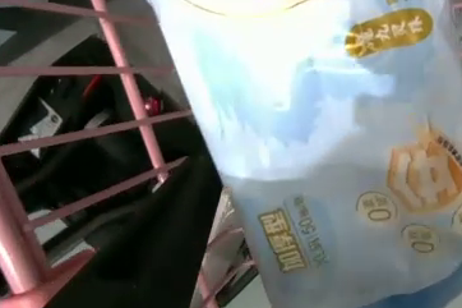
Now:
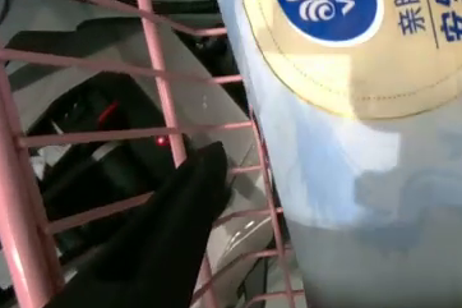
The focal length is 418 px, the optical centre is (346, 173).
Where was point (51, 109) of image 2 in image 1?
[37, 85]
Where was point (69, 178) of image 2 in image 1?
[60, 157]
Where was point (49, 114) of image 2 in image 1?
[35, 91]
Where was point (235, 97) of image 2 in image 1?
hidden
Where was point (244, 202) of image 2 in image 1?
hidden
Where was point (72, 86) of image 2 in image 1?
[52, 60]
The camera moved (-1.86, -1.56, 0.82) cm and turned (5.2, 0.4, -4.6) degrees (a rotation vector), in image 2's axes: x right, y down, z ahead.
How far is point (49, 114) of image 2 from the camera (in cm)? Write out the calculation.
Same point in image 1: (35, 91)
Lens distortion: small
Corrected for the turn = (35, 91) rotated by (-5.2, -0.4, 4.6) degrees = (42, 105)
Shift in y = 105 - 114 = -9 px, too small to triangulate
Estimated depth ≈ 66.1 cm
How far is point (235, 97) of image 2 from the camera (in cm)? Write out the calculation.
Same point in image 1: hidden, so can't triangulate
Estimated depth ≈ 62.6 cm
